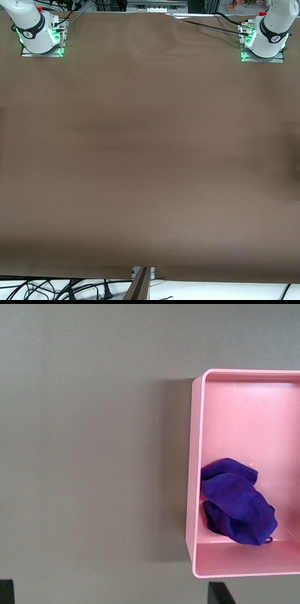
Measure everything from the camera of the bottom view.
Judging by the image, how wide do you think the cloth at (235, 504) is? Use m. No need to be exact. 0.10 m
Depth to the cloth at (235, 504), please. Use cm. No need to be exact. 55 cm
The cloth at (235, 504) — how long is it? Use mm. 148 mm
